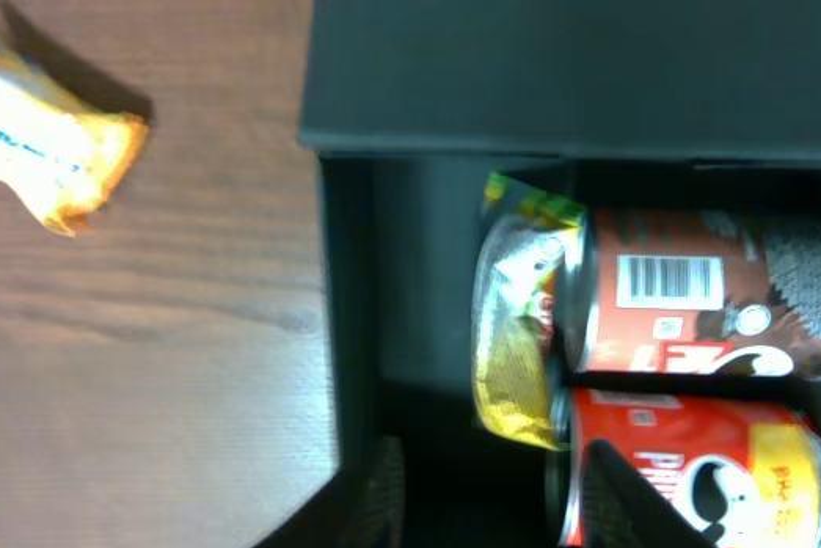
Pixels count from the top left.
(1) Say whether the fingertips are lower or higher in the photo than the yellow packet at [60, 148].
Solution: In the photo, the fingertips appear lower than the yellow packet at [60, 148].
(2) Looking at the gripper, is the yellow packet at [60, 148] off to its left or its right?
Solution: Hmm, left.
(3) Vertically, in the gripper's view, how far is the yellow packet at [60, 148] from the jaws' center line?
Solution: The yellow packet at [60, 148] is 0.030 m up.
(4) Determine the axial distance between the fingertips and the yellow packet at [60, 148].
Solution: The yellow packet at [60, 148] is 0.142 m ahead.
